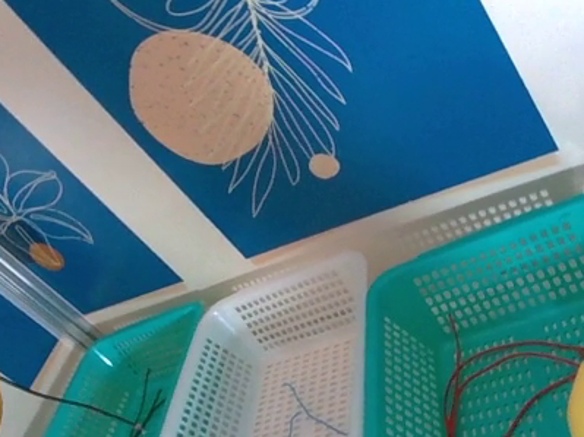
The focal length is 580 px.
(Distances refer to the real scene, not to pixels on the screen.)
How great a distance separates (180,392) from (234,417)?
0.083 metres

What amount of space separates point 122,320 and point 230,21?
1.997ft

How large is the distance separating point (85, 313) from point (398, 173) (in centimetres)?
62.9

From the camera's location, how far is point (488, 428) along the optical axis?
0.559 m

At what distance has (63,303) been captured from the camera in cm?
97.6

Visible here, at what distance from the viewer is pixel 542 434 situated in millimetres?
526

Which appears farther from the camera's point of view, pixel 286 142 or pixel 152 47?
pixel 286 142

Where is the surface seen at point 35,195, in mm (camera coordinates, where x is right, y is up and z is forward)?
(-364, 33, 803)

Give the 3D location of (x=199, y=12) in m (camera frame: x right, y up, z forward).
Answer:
(-0.091, 0.204, 0.554)

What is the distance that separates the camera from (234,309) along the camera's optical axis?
0.794 meters

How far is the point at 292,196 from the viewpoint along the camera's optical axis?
698 millimetres

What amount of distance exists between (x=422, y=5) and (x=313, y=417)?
47.3cm

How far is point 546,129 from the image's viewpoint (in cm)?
56.2

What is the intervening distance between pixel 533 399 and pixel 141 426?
1.916 feet

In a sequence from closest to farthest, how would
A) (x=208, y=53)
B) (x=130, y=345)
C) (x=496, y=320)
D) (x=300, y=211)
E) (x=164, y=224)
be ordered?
(x=208, y=53) → (x=496, y=320) → (x=300, y=211) → (x=164, y=224) → (x=130, y=345)

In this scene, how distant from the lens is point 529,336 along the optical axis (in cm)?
59.8

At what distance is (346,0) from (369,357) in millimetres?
338

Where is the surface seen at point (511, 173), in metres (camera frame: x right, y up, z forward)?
(0.230, 0.048, 0.606)

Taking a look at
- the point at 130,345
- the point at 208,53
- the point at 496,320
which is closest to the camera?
the point at 208,53

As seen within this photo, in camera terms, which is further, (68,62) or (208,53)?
(68,62)

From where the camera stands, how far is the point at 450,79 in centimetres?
54.7

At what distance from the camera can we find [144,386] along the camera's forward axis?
94.4 centimetres

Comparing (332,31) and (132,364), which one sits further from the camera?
(132,364)
